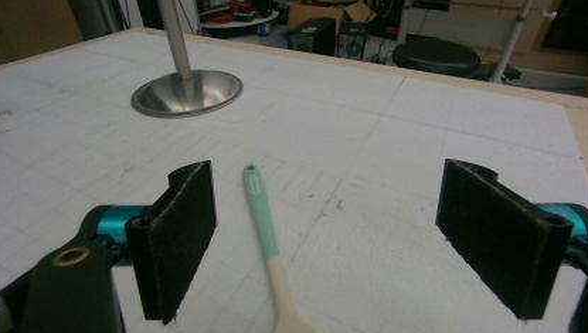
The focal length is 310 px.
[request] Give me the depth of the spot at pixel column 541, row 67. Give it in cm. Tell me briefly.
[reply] Roughly 191.3 cm.
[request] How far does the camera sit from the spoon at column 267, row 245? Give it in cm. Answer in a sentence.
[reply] The camera is 21.4 cm from the spoon at column 267, row 245.
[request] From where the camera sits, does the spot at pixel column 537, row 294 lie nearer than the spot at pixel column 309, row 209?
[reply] Yep.
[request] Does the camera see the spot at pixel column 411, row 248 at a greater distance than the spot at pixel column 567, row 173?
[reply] Nope.
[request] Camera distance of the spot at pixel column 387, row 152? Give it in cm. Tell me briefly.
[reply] 30.1 cm or so.
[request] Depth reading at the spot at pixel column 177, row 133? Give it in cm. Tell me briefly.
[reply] About 33.7 cm.
